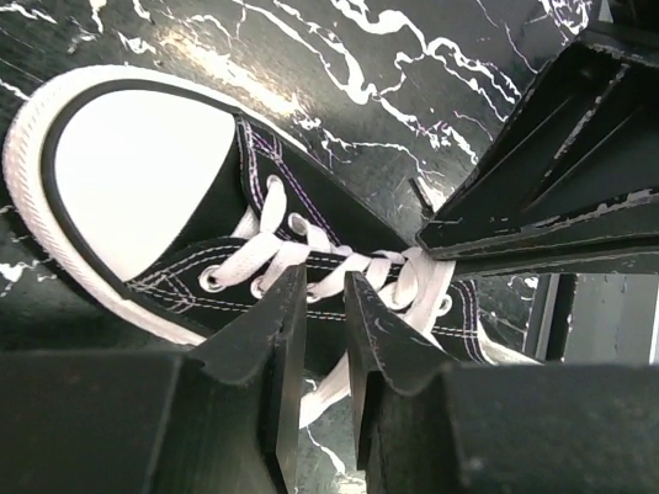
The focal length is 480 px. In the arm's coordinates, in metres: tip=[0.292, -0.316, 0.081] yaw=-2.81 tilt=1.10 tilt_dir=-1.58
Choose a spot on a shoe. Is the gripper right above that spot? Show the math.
Shoe: pixel (173, 201)
Spot straight below the gripper: (242, 279)
Gap right in the image ≈ -0.042 m
Gap up in the image ≈ 0.024 m
Image right, in the arm's axes = (cos(yaw), sin(yaw)) = (cos(-2.81), sin(-2.81)) = (-0.946, -0.326)
Image up, in the arm's axes = (-sin(yaw), cos(yaw)) = (0.326, -0.946)
Move = gap right * image right + gap up * image up = -0.042 * (-0.946, -0.326) + 0.024 * (0.326, -0.946) = (0.048, -0.009) m
Goal = tip + move = (0.292, -0.316) + (0.048, -0.009) = (0.340, -0.325) m
Length of the move = sqrt(0.048^2 + (-0.009)^2) = 0.049 m
Lined up (within 0.02 m)? 0.049 >= 0.02, so no
